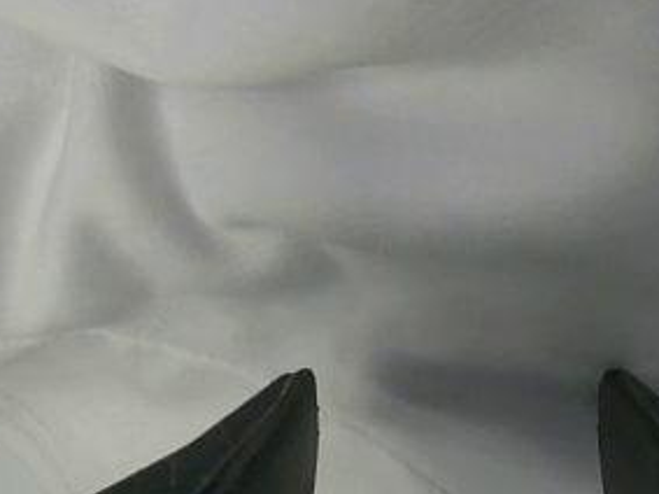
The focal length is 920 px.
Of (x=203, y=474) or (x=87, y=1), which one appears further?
(x=87, y=1)

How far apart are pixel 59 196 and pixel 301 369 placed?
51 mm

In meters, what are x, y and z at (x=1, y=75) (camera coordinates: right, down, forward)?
(-0.057, -0.030, 0.173)

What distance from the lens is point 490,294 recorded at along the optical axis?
14.9 centimetres

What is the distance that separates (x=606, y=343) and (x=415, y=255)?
0.112 ft

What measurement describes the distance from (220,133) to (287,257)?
0.078ft

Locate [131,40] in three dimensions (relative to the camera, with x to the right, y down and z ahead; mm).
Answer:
(-31, -32, 152)

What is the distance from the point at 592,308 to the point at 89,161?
0.088 m

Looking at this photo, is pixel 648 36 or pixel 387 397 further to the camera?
pixel 387 397

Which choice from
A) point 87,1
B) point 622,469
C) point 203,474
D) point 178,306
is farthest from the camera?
point 178,306

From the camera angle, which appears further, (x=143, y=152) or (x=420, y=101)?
(x=143, y=152)

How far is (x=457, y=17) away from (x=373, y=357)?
65 millimetres

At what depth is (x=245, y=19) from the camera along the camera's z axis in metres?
0.141

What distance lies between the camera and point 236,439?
113mm

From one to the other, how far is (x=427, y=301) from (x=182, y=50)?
5.6 centimetres

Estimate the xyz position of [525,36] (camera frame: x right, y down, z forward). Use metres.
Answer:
(0.028, -0.030, 0.128)

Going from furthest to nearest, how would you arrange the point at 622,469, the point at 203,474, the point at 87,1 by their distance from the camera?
the point at 87,1, the point at 622,469, the point at 203,474

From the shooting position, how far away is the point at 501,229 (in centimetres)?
14.2

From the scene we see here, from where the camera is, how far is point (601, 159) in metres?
0.130

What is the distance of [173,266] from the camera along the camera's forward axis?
0.169 m

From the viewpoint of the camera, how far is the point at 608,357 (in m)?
0.142

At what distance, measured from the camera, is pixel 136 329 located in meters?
0.185

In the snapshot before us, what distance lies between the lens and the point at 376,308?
0.531 ft
